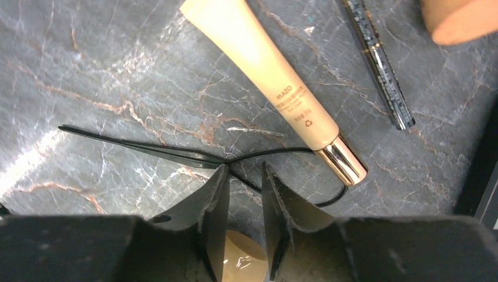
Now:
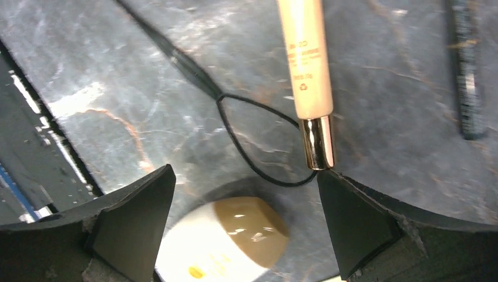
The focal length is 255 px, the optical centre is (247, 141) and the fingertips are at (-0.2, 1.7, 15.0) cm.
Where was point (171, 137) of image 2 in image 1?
[128, 192]
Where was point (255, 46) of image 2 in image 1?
[184, 89]
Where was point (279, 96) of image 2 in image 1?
[221, 130]
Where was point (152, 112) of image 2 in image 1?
[102, 173]
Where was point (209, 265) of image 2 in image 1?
out of view
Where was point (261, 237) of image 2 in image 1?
[242, 265]
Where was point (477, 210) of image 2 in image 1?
[427, 185]
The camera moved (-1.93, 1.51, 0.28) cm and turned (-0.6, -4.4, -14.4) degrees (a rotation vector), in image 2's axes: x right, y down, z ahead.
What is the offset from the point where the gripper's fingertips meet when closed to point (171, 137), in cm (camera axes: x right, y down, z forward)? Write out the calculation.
Same point in image 1: (128, 192)
Lens distortion: small
Corrected for the turn = (128, 192) rotated by (0.6, 4.4, 14.4) degrees = (143, 160)
Disparity in x = 143 - 171 = -28 px
Pixels from centre = 143 - 247 = -104 px
Depth = (focal length · move right - pixels from centre · move ahead) / disparity = (255 · (-1.93) - (-104) · 0.28) / (-28) = (-492.15 - (-29.12)) / (-28) = -463.03 / (-28) = 16.5 cm
Right of the camera = (x - centre x) · depth / focal length = (171 - 247) · 16.5 / 255 = -4.9 cm
Down from the camera = (y - centre y) · depth / focal length = (137 - 141) · 16.5 / 255 = -0.3 cm
Offset = (right, down, depth) - fingertips = (-4.9, -0.3, 16.5) - (-0.2, 1.7, 15.0) = (-4.7, -2.0, 1.5) cm
Would the fingertips close on that exact spot? no
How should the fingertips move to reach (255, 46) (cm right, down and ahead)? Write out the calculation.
Same point in image 1: (184, 89)
Lens distortion: small
Corrected for the turn = (184, 89) rotated by (0.6, 4.4, 14.4) degrees = (219, 76)
Disparity in x = 219 - 255 = -36 px
Pixels from centre = 219 - 247 = -28 px
Depth = (focal length · move right - pixels from centre · move ahead) / disparity = (255 · (-1.93) - (-28) · 0.28) / (-36) = (-492.15 - (-7.84)) / (-36) = -484.31 / (-36) = 13.5 cm
Right of the camera = (x - centre x) · depth / focal length = (255 - 247) · 13.5 / 255 = 0.4 cm
Down from the camera = (y - centre y) · depth / focal length = (46 - 141) · 13.5 / 255 = -5.0 cm
Offset = (right, down, depth) - fingertips = (0.4, -5.0, 13.5) - (-0.2, 1.7, 15.0) = (0.6, -6.7, -1.5) cm
Would the fingertips close on that exact spot? no
